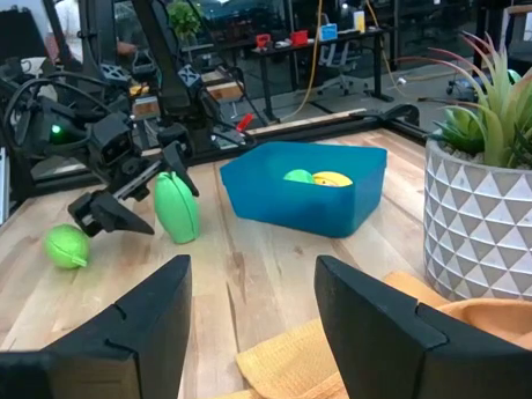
[request] Reading the photo right to left like a line of Arabic text, do you come to the lime toy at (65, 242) after or before the photo's centre?
1: after 2: before
[reply] 1
[request] If this photo were printed on thin paper, held up to a light and viewed from the back, on which side would the lime toy be: right or left?
1: left 2: right
[reply] 2
[request] If the robot must push one through a tight opening, which is the riskier choice, the blue container at (323, 209) or the lime toy?
1: the lime toy 2: the blue container
[reply] 2
[request] If the arm's fingers were set just wide enough for the blue container at (323, 209), would they be too wide for the lime toy?
1: yes 2: no
[reply] 1
